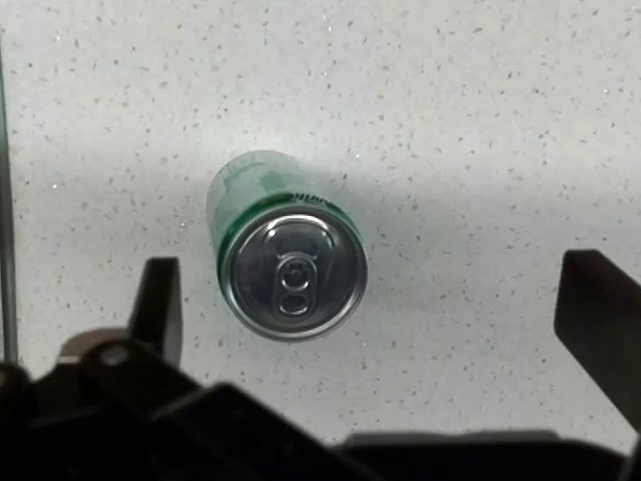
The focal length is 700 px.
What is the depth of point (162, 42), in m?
0.333
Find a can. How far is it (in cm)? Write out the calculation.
Pixel: (288, 244)
Opposite edges: (216, 256), (357, 231)
Size in the image = √((357 − 216)² + (256 − 231)²) = 143 px
Physical size ≈ 5.2 cm
Depth = focal length × physical size ÷ size in the image = 700 × 5.2 ÷ 143 = 25.5 cm
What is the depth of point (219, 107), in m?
0.343
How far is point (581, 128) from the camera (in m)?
0.362
